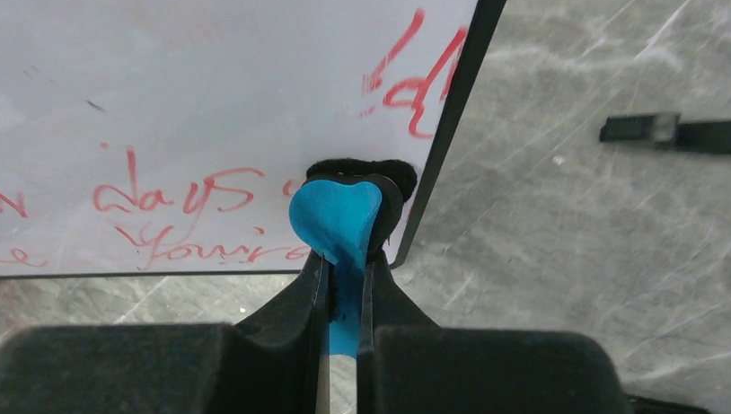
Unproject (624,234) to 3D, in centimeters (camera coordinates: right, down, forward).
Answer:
(14.5, 1.6, 21.6)

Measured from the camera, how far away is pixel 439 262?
23.6 cm

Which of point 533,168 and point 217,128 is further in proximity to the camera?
point 533,168

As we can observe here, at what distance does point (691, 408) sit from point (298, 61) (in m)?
0.268

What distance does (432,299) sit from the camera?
23.8 centimetres

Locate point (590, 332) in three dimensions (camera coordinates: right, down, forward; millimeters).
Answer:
(129, 72, 221)

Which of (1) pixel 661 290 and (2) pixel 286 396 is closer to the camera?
(2) pixel 286 396

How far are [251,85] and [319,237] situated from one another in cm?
4.9

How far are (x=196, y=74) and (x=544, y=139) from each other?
0.193 m

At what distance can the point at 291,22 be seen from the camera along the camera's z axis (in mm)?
81

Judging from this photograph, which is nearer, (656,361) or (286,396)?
(286,396)

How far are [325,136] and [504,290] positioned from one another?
161 mm

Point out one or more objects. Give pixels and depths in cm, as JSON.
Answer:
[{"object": "blue-and-black eraser", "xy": [338, 219], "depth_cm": 12.1}, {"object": "whiteboard", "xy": [205, 101], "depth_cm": 10.3}, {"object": "small black strip", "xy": [672, 132], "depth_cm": 18.3}]

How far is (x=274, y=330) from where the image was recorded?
0.240 feet

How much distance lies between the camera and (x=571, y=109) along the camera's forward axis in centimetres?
21.9

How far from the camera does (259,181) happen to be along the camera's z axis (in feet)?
0.461

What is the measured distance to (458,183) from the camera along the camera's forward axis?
232mm

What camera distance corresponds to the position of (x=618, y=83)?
0.214 meters
